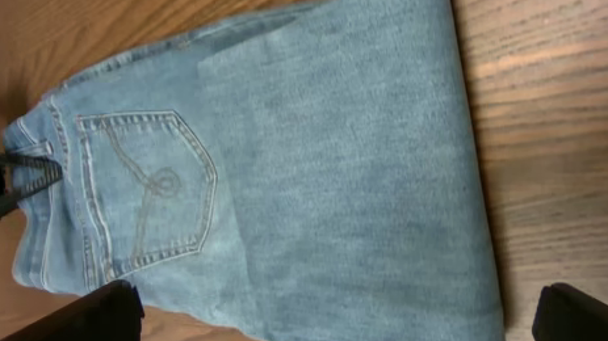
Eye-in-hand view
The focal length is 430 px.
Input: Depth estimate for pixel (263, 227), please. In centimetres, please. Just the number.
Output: 29.1
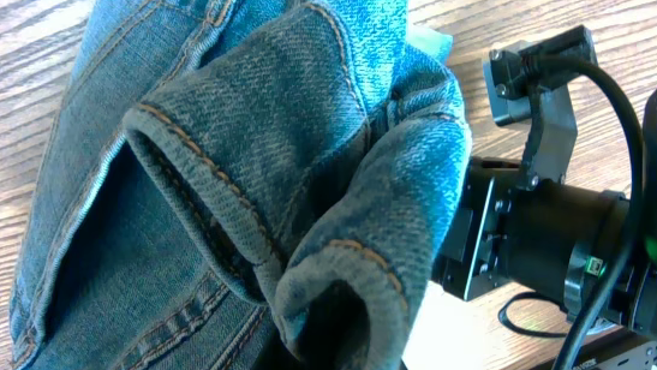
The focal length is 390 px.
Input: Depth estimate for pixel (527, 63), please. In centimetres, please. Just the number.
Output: 18.6
